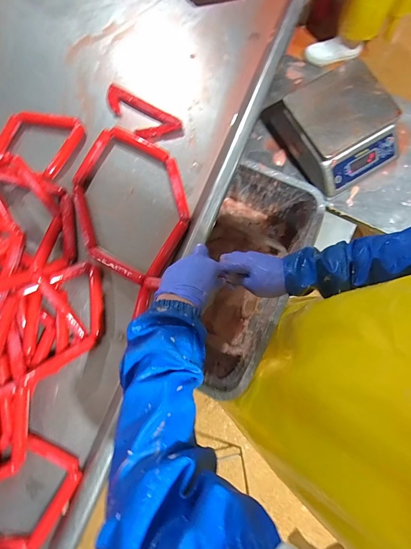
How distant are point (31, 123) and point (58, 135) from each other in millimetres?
58

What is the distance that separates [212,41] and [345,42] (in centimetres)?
120.9

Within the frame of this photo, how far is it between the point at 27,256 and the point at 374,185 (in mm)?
846

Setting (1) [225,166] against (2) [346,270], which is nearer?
(2) [346,270]

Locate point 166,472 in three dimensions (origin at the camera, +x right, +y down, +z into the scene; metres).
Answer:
(-0.033, 0.169, 0.268)

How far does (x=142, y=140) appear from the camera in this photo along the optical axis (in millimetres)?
670

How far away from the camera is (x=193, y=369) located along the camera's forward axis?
35.3cm

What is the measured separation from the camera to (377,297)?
31.7 cm

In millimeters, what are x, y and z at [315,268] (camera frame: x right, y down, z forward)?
(170, -10, 482)

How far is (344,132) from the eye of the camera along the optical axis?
0.73m

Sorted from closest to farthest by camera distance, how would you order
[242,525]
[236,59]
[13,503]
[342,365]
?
1. [242,525]
2. [342,365]
3. [13,503]
4. [236,59]

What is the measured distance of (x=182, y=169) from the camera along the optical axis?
66.8 centimetres

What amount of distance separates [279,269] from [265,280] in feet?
0.09

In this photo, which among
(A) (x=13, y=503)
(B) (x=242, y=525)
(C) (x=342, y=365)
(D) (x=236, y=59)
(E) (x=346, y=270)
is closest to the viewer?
(B) (x=242, y=525)

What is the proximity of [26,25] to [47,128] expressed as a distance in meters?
0.30

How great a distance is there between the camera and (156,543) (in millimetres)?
242

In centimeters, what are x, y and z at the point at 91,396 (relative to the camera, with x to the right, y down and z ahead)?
(-22.2, 23.6, 60.8)

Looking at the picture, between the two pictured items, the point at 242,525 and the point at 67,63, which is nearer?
the point at 242,525

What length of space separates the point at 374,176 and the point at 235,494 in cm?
82.2

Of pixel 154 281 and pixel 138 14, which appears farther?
pixel 138 14

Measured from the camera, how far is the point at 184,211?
2.142ft

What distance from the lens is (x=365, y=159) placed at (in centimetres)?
77.7

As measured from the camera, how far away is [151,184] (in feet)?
2.23
